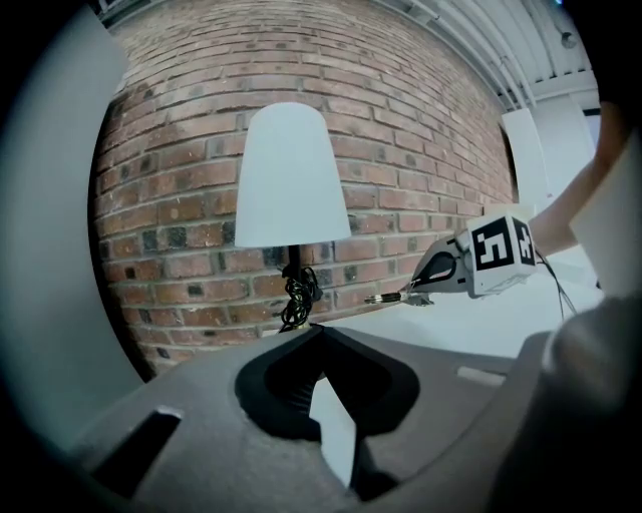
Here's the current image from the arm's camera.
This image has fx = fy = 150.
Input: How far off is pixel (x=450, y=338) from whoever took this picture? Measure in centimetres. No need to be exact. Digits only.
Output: 23
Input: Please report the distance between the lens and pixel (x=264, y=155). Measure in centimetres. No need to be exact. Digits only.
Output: 14
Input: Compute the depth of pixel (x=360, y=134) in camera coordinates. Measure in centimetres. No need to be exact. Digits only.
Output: 30
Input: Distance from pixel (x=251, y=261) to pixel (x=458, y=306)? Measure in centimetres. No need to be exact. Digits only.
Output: 55
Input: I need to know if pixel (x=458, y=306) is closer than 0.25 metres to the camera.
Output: no
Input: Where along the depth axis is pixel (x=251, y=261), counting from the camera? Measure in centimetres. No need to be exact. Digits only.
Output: 29
